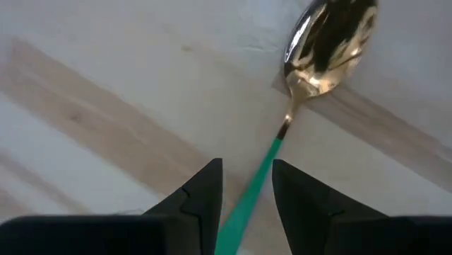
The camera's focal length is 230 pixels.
If the gold bowl @ [328, 42] were picked up and set down at the green handle @ [256, 185], it would have traveled across the image to the left.
Vertical direction of the gold bowl @ [328, 42] from the green handle @ [256, 185] in the frame: up
